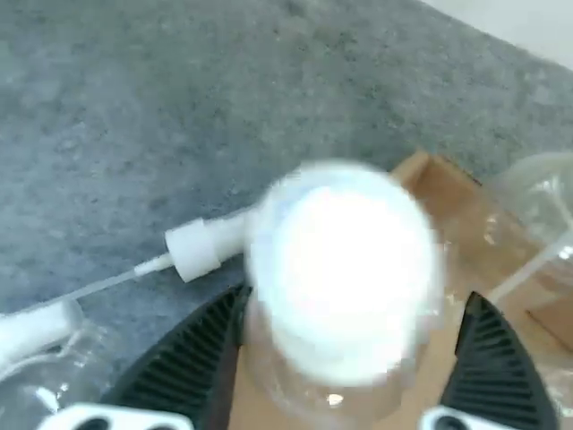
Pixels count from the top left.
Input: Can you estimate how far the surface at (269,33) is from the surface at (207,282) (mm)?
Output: I'd say 149 mm.
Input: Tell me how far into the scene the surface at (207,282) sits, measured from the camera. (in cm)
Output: Estimated at 17.5 cm.
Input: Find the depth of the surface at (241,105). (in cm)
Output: Around 21.3 cm.
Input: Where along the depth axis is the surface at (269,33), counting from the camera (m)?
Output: The depth is 0.234 m.
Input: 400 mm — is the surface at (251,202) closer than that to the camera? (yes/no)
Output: yes
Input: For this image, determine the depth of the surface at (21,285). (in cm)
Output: Looks like 16.9 cm.
